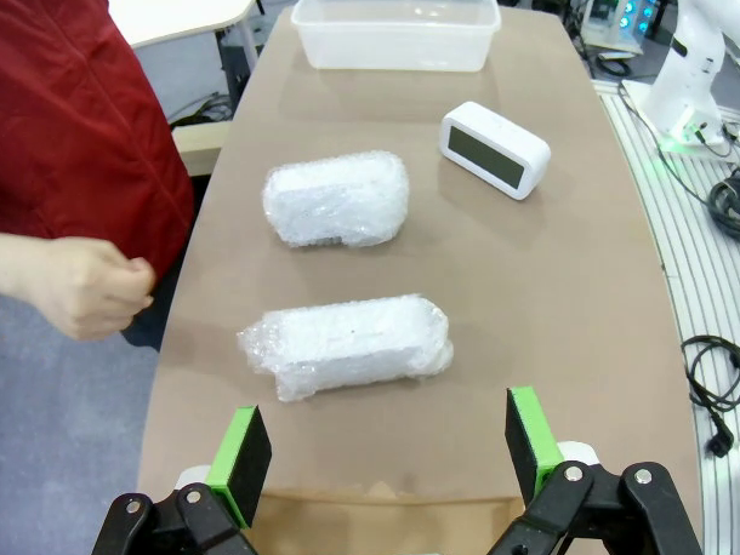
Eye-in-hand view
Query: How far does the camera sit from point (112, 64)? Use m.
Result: 0.474 m
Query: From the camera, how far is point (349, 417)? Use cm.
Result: 41.3 cm
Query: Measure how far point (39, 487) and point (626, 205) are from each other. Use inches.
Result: 76.9 in
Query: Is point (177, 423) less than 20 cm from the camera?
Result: No
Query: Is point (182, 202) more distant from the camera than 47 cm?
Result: Yes
